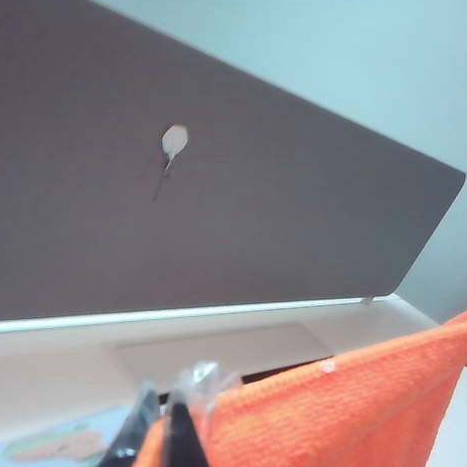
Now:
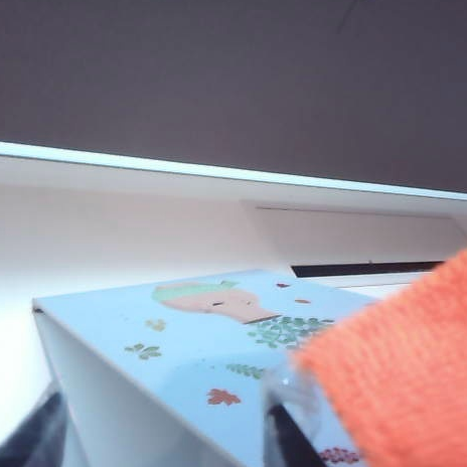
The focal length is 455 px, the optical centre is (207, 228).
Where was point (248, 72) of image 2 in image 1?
[86, 240]
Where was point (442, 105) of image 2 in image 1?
[258, 238]
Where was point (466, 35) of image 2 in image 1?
[257, 189]
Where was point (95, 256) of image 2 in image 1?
out of view
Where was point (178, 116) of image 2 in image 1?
[29, 282]
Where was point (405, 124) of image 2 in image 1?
[233, 256]
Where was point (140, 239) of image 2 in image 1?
out of view
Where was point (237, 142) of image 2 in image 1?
[89, 294]
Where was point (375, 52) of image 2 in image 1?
[190, 210]
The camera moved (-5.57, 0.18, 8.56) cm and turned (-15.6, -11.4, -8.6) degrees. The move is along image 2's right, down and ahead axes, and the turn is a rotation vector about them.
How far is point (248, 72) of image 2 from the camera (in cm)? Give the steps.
In image 1: (86, 240)
Lens distortion: small
Without the rotation = (86, 240) rotated by (15.6, 11.4, 8.6) degrees = (186, 104)
Shift in x = 186 − 248 = -62 px
Pixels from centre = 186 − 207 = -21 px
Depth = (focal length × move right − pixels from centre × move ahead) / shift = (455 × (-5.57) − (-21) × 8.56) / (-62) = (-2534.35 − (-179.76)) / (-62) = -2354.59 / (-62) = 38.0 cm
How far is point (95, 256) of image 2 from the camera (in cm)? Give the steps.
In image 1: out of view, so can't triangulate
Estimated depth ≈ 34.1 cm
